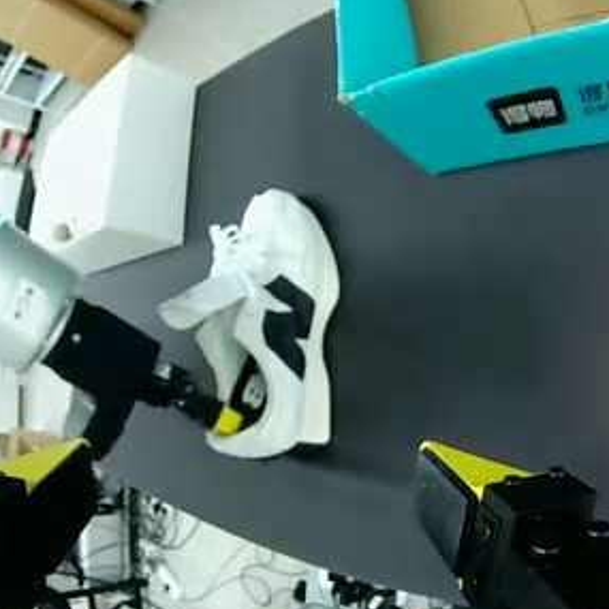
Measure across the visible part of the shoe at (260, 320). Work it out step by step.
Physical size ≈ 24.6 cm
Edges: (225, 226), (306, 443)
Size in pixels = √((306 − 225)² + (443 − 226)²) = 232 px
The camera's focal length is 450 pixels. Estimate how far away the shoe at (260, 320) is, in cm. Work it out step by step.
Distance = focal length × physical size ÷ size in pixels = 450 × 24.6 ÷ 232 = 47.7 cm
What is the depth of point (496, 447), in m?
0.328
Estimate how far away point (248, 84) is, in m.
0.649
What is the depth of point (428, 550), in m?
0.349
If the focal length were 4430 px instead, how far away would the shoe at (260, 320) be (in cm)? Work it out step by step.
Distance = focal length × physical size ÷ size in pixels = 4430 × 24.6 ÷ 232 = 469.7 cm
